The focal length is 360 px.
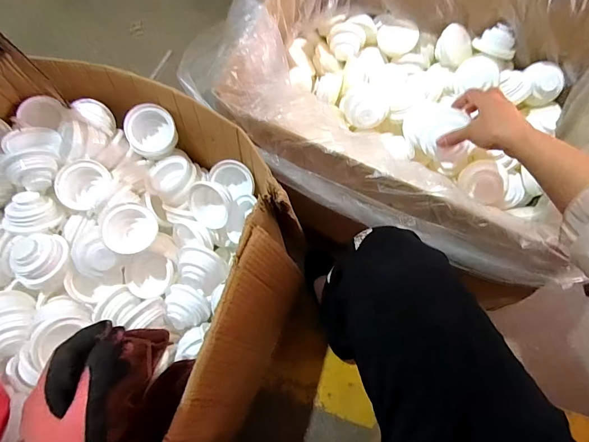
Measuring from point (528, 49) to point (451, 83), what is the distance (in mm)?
149

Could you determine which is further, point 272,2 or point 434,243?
point 272,2

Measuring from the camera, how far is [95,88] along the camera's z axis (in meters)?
0.577

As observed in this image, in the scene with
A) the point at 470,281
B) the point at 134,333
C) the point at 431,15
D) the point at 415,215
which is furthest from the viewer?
the point at 431,15

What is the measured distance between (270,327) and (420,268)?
25.6 centimetres

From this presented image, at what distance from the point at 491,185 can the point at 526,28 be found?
29.7 centimetres

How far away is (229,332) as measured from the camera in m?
0.438

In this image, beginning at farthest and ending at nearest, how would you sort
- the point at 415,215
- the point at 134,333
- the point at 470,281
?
the point at 470,281
the point at 415,215
the point at 134,333

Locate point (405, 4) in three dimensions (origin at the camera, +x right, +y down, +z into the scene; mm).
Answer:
(211, -411, 690)

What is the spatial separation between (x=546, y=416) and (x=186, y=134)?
24.31 inches

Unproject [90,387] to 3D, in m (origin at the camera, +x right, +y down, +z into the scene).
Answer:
(-0.162, 0.132, 0.289)

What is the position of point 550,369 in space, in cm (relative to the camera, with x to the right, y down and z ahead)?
(52.5, 30.6, 74.8)

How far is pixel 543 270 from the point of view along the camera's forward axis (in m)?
0.489

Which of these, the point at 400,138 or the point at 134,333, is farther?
the point at 400,138

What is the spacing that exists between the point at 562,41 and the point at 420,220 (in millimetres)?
454

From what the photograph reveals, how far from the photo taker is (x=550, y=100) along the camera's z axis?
2.304 ft

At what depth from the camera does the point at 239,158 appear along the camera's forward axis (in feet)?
1.868

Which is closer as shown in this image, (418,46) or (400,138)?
(400,138)

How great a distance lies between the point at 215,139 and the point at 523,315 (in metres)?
0.703

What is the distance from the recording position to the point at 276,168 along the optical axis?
1.824 feet

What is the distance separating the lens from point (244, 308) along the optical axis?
45.9 cm

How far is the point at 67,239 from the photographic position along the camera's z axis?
0.530 m

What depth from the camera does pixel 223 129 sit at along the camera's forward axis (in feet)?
1.753
